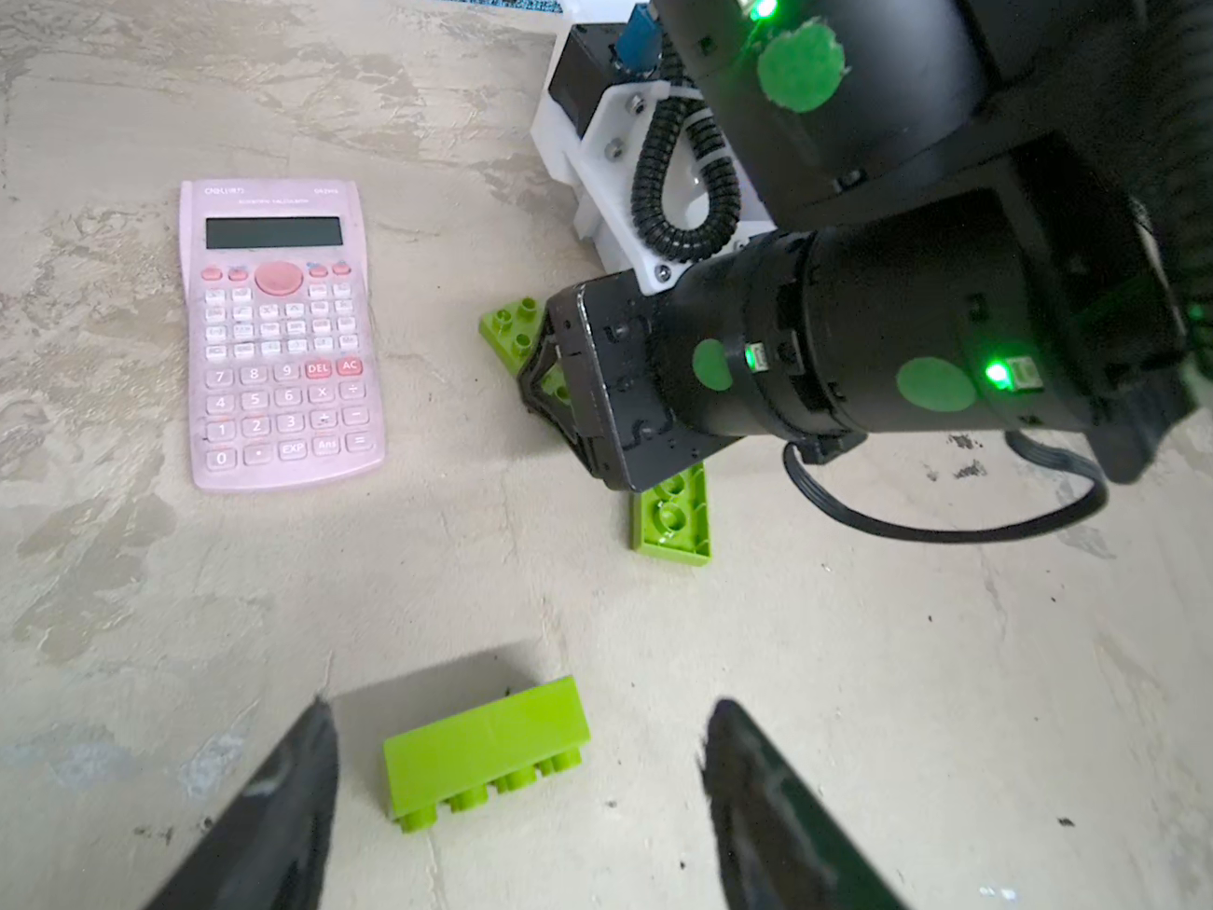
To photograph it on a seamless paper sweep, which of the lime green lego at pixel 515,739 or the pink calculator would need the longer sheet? the pink calculator
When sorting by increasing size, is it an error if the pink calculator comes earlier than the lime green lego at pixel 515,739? yes
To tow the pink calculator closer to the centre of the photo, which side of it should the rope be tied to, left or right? right
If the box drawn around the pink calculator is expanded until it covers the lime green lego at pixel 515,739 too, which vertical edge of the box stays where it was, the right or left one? left
